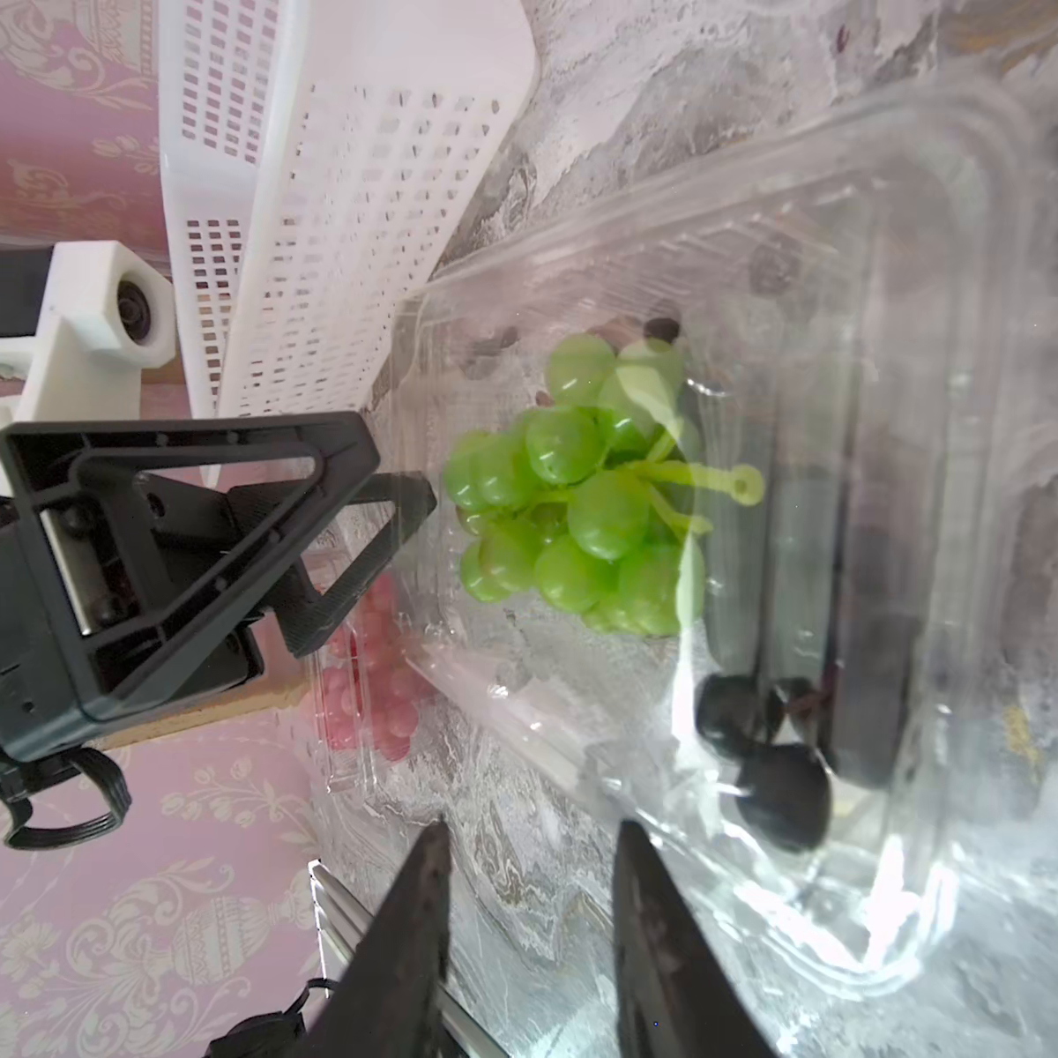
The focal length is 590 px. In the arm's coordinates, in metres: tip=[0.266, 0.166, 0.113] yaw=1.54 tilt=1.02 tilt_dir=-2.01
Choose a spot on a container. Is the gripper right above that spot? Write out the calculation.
Container: pixel (830, 251)
Going straight down, the gripper lands at: (864, 705)
Offset right in the image ≈ -0.014 m
Offset up in the image ≈ 0.107 m
Image right, in the arm's axes = (cos(yaw), sin(yaw)) = (cos(1.54), sin(1.54)) = (0.031, 1.000)
Image up, in the arm's axes = (-sin(yaw), cos(yaw)) = (-1.000, 0.031)
Move = offset right × image right + offset up × image up = -0.014 × (0.031, 1.000) + 0.107 × (-1.000, 0.031) = (-0.107, -0.011) m
New position = tip + move = (0.266, 0.166) + (-0.107, -0.011) = (0.159, 0.155) m
Length of the move = √((-0.107)² + (-0.011)²) = 0.108 m
Lined up (within 0.02 m)? 0.108 ≥ 0.02, so no
